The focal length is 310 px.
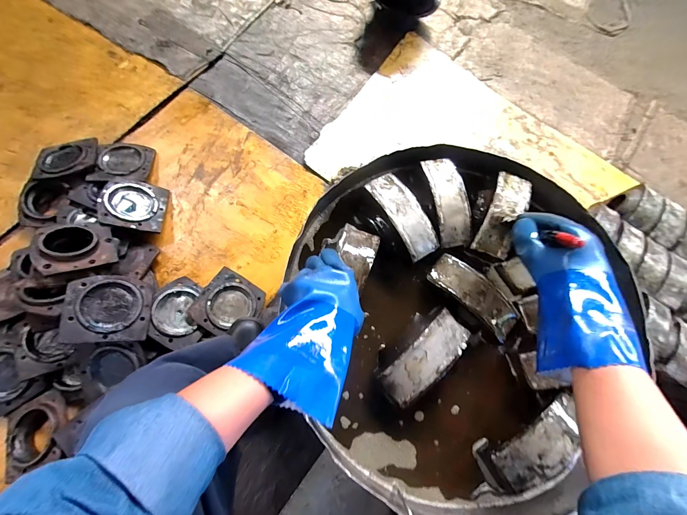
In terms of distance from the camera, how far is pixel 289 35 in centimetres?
119.6

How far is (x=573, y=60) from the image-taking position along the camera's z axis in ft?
4.15

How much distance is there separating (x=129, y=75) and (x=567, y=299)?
1.51 meters

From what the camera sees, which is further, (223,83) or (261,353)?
(223,83)

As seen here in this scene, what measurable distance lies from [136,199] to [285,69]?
69.6cm

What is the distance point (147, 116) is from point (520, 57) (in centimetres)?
144.0

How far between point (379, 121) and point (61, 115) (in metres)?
1.26

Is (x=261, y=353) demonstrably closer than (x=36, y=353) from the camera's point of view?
Yes

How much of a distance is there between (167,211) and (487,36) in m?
1.40

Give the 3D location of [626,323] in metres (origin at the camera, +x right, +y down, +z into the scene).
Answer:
(0.291, 0.068, 0.316)

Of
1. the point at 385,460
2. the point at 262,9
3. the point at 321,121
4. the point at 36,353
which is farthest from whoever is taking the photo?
the point at 262,9

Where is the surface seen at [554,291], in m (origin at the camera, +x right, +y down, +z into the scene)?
(0.250, 0.041, 0.363)

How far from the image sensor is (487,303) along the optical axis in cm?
48.3

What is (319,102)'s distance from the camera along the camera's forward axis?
3.580ft

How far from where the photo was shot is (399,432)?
0.47m

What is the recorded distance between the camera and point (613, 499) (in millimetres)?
234

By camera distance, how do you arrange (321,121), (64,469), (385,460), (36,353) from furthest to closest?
(321,121) > (36,353) > (385,460) > (64,469)

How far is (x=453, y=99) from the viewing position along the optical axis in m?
1.14

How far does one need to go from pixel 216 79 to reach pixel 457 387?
1.24 meters

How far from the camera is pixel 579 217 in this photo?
550 millimetres

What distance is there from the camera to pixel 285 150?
102.7cm

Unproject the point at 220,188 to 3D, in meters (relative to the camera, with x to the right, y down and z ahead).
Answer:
(-0.394, -0.219, 0.978)

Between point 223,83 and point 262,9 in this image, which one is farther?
point 262,9
